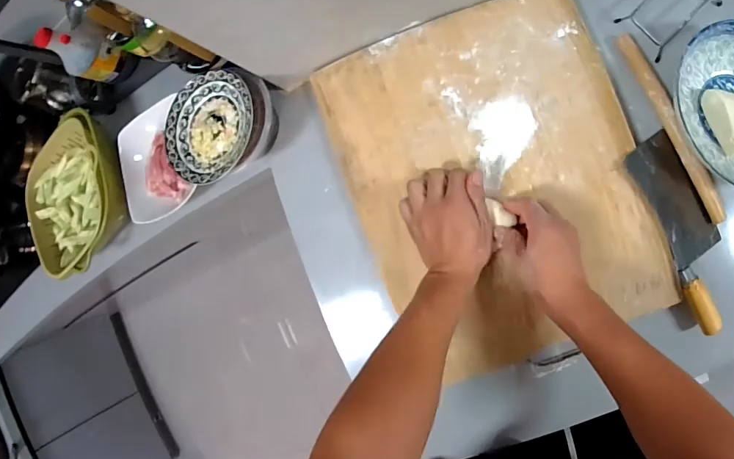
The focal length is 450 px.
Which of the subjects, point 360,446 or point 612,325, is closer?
point 360,446

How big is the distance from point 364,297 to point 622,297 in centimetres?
33.9

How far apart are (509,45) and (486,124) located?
110 mm

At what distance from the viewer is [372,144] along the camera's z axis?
0.571m

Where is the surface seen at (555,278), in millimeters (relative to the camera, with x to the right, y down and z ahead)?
(188, 48, 422)

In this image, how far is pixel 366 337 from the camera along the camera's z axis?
60.0 centimetres

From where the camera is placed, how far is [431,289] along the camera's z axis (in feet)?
1.562

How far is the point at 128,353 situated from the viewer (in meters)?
1.664

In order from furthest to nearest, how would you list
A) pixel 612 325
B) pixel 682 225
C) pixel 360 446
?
pixel 682 225, pixel 612 325, pixel 360 446

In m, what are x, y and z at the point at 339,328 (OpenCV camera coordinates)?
(-0.040, 0.133, 0.612)

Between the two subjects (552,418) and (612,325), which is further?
(552,418)

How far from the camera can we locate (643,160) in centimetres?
47.2

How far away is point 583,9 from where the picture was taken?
1.677ft

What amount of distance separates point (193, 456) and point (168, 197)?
4.627 ft

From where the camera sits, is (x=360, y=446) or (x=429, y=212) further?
(x=429, y=212)

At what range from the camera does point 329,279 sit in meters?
0.614

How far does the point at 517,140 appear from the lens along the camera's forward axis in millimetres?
522

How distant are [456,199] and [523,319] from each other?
182 millimetres

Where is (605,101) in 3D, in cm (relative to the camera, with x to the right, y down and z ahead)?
(28.4, -16.7, 48.7)

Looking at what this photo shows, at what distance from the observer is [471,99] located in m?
0.535

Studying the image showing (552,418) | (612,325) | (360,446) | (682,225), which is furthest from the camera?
(552,418)

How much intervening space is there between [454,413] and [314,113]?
1.481 ft

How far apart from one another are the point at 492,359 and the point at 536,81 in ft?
1.182
